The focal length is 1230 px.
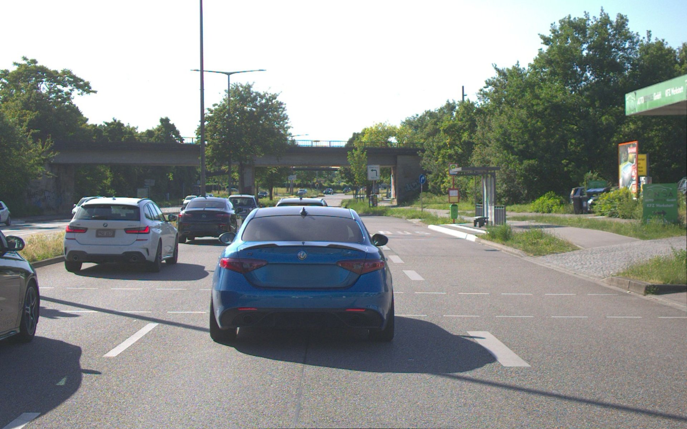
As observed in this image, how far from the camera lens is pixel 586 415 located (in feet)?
28.6

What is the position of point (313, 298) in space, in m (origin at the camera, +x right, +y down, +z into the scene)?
(-0.26, 0.81, 11.36)

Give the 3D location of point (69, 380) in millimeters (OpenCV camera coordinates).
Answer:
(-2247, 1406, 10156)

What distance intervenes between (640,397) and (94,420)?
424 cm

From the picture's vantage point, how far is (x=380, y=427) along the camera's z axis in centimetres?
825

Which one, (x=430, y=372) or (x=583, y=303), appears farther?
(x=583, y=303)

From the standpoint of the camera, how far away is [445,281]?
22852 mm

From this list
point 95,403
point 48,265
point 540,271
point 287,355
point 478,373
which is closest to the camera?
point 95,403

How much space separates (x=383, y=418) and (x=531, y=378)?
242 centimetres

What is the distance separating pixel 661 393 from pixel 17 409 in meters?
4.98

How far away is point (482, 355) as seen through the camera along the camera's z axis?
12.0m

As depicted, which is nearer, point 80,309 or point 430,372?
point 430,372

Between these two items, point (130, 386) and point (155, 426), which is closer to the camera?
point (155, 426)

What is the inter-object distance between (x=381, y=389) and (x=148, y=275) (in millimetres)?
13738

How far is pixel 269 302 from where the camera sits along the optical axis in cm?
1136

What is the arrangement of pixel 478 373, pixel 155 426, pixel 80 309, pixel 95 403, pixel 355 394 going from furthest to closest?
pixel 80 309
pixel 478 373
pixel 355 394
pixel 95 403
pixel 155 426

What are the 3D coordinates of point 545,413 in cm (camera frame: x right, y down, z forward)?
(147, 145, 880)

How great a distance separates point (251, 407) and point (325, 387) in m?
1.17

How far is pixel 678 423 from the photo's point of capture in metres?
8.49

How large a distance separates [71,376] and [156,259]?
12.4 m

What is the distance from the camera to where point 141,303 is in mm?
17494

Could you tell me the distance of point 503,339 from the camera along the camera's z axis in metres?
13.5

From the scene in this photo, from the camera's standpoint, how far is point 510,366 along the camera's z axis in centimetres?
1131
